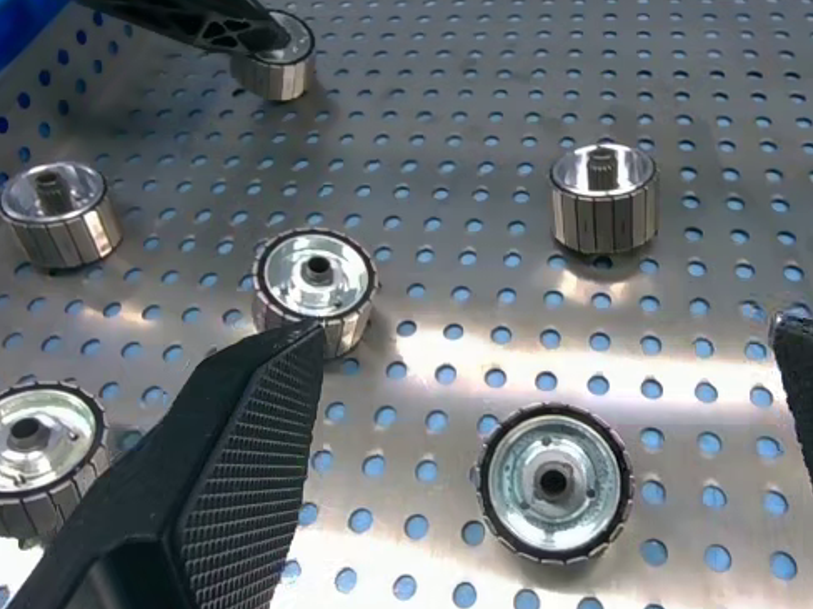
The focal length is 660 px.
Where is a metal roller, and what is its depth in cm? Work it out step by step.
Location: (603, 182)
Opposite edges: (602, 143), (608, 251)
Size in the image = √((608 - 602)² + (251 - 143)²) = 108 px
Actual size ≈ 3.8 cm
Distance = focal length · actual size / size in the image = 660 · 3.8 / 108 = 23.2 cm
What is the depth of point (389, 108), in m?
0.31
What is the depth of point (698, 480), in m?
0.19
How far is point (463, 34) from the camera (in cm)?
34.5
